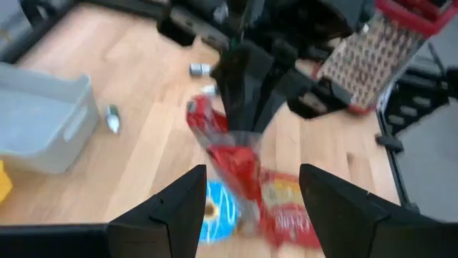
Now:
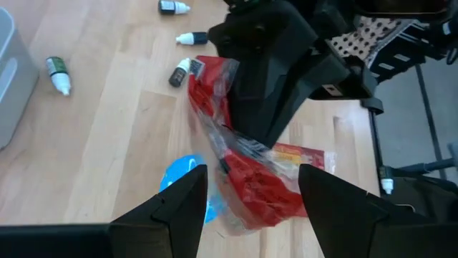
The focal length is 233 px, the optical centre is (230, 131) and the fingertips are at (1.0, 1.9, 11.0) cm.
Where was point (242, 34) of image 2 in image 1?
[227, 67]
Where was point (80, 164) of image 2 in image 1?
[117, 186]
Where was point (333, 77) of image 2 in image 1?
[298, 87]
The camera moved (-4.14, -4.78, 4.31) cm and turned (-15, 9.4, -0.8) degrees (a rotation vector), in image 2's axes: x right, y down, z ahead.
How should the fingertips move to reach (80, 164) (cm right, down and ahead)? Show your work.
Same point in image 1: (117, 186)
Lens distortion: small
With the camera's turn undone = (117, 186) rotated by (15, -9.4, 0.8) degrees = (69, 124)
Disparity in y = 124 - 164 = -40 px
Pixels from centre = 124 - 131 = -7 px
Depth = (focal length * move down - pixels from centre * move ahead) / disparity = (233 * (-4.78) - (-7) * 4.31) / (-40) = (-1113.74 - (-30.17)) / (-40) = -1083.57 / (-40) = 27.1 cm
Right of the camera ~ -17.8 cm
Down from the camera ~ 3.9 cm
From the fingertips = (right, down, depth) - fingertips = (-17.8, 3.9, 27.1) - (1.0, 1.9, 11.0) = (-18.8, 2.0, 16.1) cm
Between the fingers? no
